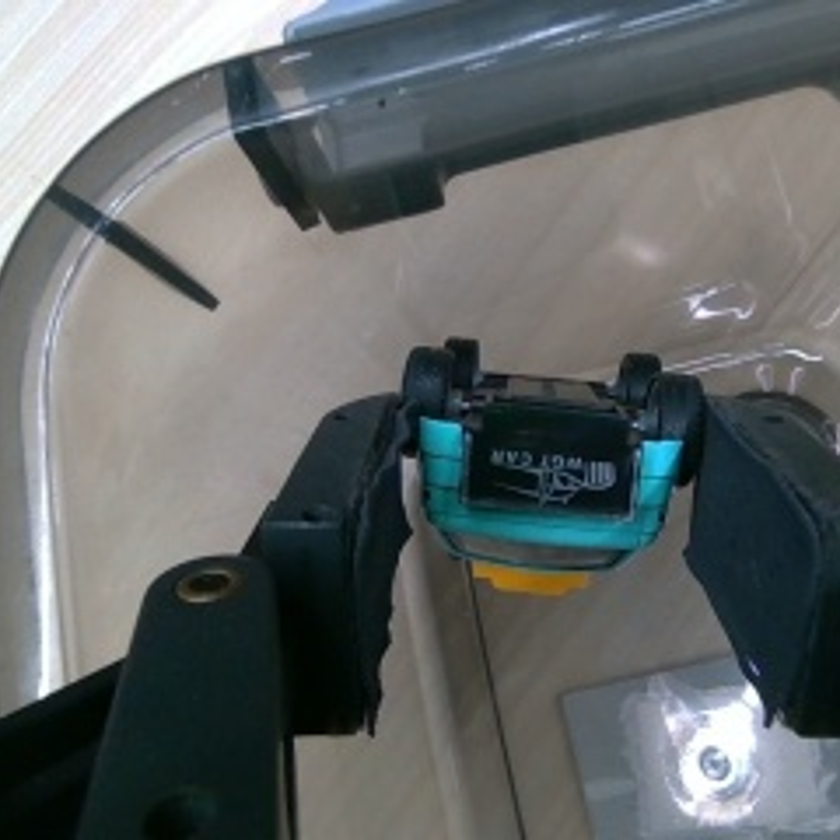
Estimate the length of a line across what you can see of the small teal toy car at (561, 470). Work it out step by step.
Physical span ~ 3.8 cm
Edge pixels: (422, 459), (687, 480)
Span in pixels = sqrt((687 - 422)**2 + (480 - 459)**2) = 266 px
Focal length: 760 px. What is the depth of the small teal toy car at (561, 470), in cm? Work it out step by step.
Depth = focal length * physical span / span in pixels = 760 * 3.8 / 266 = 10.9 cm
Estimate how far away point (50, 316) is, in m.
0.083
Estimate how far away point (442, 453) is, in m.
0.108
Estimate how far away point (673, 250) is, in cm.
21.0
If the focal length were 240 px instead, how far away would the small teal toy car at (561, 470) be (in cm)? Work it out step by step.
Depth = focal length * physical span / span in pixels = 240 * 3.8 / 266 = 3.4 cm
